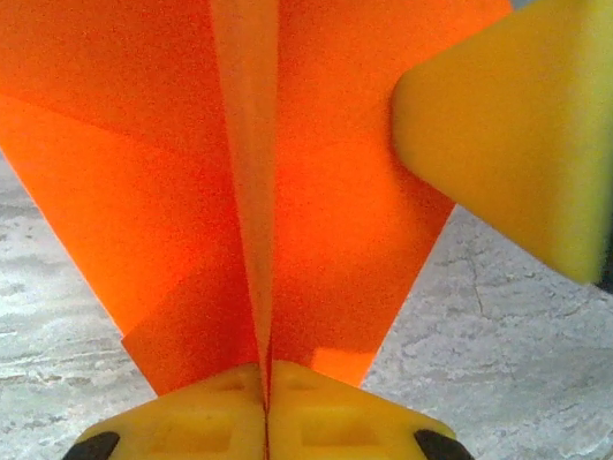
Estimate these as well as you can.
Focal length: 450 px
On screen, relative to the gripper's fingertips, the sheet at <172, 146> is higher.
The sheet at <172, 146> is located 5 centimetres from the end effector's fingertips.
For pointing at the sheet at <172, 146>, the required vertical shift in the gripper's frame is up.
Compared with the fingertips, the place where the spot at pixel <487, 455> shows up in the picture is lower.
